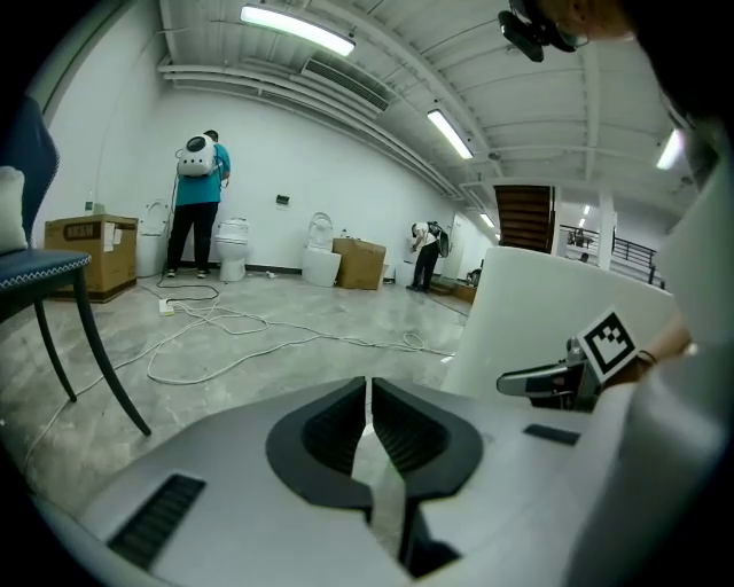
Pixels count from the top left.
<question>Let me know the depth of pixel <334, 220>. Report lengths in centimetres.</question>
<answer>275.9 cm</answer>
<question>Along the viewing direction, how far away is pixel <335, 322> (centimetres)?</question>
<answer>115.3 cm</answer>
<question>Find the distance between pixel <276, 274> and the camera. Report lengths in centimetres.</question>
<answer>235.9 cm</answer>
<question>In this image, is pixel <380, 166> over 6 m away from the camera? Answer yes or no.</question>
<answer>No</answer>
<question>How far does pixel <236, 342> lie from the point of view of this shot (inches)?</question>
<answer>26.9 in</answer>
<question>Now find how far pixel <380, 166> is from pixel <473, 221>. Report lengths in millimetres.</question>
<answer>4491 mm</answer>
